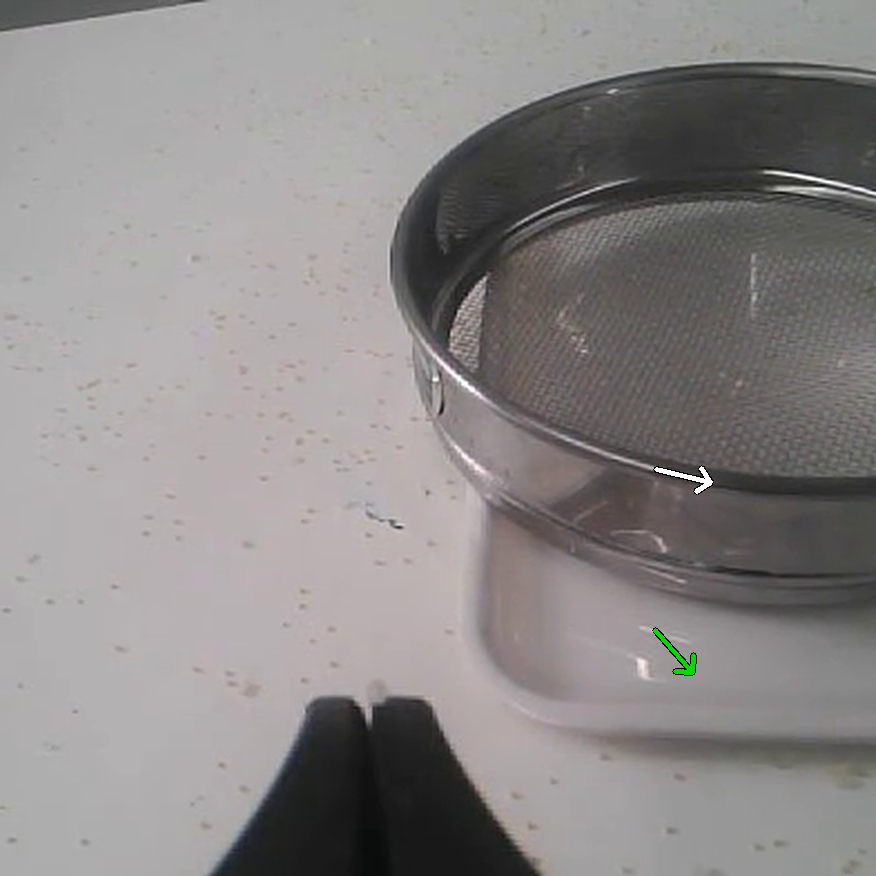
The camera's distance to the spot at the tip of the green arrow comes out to 27cm.
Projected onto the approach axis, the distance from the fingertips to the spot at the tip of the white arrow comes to 13cm.
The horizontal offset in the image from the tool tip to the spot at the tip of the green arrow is 8cm to the right.
